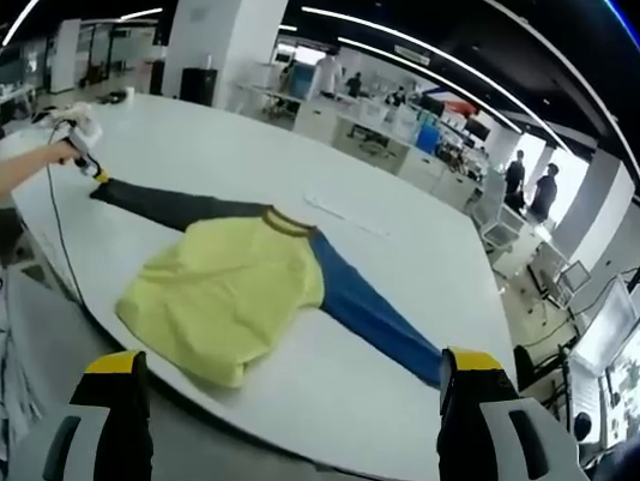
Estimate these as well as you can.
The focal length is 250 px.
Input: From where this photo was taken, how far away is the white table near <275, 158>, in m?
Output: 0.879 m
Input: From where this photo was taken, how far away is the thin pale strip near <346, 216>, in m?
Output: 0.721 m
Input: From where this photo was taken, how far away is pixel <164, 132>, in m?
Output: 0.813 m
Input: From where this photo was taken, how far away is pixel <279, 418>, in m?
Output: 0.273 m
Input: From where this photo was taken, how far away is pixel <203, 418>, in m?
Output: 0.238 m
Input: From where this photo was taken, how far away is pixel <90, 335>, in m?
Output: 0.239 m
